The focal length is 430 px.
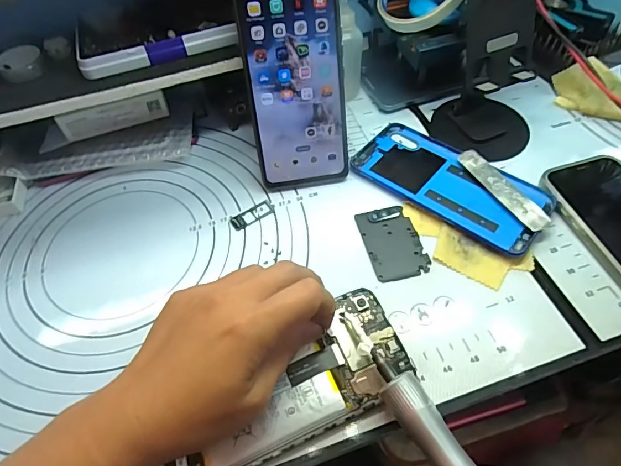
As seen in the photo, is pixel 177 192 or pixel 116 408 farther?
pixel 177 192

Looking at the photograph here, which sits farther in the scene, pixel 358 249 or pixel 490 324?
pixel 358 249

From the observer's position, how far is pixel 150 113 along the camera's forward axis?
40.3 centimetres

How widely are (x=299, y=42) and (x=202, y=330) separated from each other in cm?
22.1

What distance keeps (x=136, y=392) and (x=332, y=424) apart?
0.380 feet

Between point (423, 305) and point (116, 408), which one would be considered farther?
point (423, 305)

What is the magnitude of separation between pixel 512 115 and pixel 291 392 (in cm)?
33.9

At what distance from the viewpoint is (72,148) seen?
38.9cm

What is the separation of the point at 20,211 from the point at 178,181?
0.138m

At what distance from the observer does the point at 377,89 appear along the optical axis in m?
0.452

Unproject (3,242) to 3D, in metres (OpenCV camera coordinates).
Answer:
(-0.260, 0.008, 0.359)

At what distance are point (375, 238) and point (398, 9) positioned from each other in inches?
9.42

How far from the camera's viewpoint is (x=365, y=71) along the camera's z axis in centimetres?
46.1

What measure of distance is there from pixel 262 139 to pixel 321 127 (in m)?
0.050

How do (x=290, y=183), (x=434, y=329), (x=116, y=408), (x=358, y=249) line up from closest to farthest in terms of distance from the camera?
(x=116, y=408)
(x=434, y=329)
(x=358, y=249)
(x=290, y=183)

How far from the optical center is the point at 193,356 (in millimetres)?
227

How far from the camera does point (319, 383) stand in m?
0.269

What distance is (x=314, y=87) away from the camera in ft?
1.105

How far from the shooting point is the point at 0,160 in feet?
1.217

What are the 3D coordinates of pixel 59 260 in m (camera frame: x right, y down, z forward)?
(-0.204, 0.022, 0.347)

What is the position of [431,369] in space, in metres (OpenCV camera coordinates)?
(0.080, 0.090, 0.286)

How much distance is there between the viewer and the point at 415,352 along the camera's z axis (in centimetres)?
29.3

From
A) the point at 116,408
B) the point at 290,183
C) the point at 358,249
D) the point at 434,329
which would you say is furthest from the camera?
the point at 290,183
